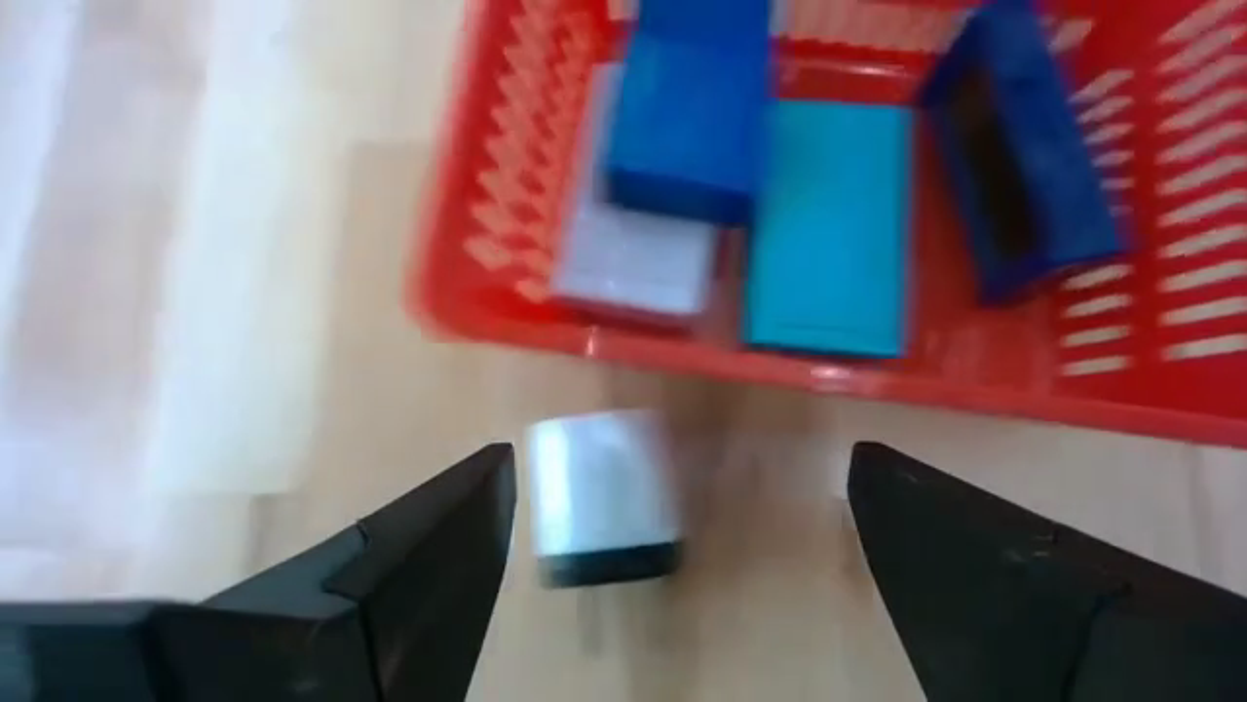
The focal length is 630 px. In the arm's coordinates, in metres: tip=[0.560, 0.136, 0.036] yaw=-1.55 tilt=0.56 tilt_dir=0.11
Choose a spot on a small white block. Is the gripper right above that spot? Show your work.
Small white block: pixel (597, 500)
Where the gripper would land: (681, 473)
Error right in the image ≈ -0.017 m
Error up in the image ≈ -0.006 m
Image right, in the arm's axes = (cos(yaw), sin(yaw)) = (cos(-1.55), sin(-1.55)) = (0.021, -1.000)
Image up, in the arm's axes = (-sin(yaw), cos(yaw)) = (1.000, 0.021)
Move = error right × image right + error up × image up = -0.017 × (0.021, -1.000) + (-0.006) × (1.000, 0.021) = (-0.006, 0.017) m
New position = tip + move = (0.560, 0.136) + (-0.006, 0.017) = (0.554, 0.153) m
Distance to move = √((-0.006)² + 0.017²) = 0.018 m
Lined up (within 0.02 m)? 0.018 < 0.02, so yes
